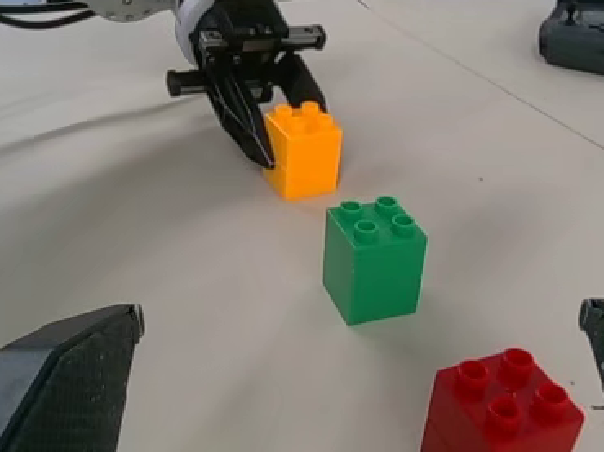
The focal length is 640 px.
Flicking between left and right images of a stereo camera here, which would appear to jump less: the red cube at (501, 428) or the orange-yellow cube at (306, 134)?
the orange-yellow cube
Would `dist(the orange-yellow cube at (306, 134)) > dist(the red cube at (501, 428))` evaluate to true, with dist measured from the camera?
yes
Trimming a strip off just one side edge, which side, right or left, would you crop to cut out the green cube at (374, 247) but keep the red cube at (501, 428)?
left
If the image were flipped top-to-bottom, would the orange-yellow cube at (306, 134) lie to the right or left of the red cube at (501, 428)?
left
